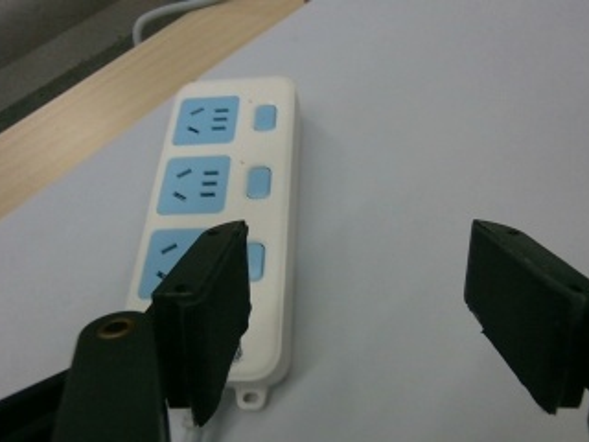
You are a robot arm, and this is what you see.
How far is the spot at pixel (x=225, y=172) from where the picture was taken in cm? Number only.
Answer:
20.8
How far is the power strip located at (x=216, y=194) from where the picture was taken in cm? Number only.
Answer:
20.2
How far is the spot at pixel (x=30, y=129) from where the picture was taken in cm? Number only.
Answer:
32.1
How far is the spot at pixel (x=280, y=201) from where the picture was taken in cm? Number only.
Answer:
19.6
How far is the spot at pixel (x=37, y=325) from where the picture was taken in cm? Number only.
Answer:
21.8
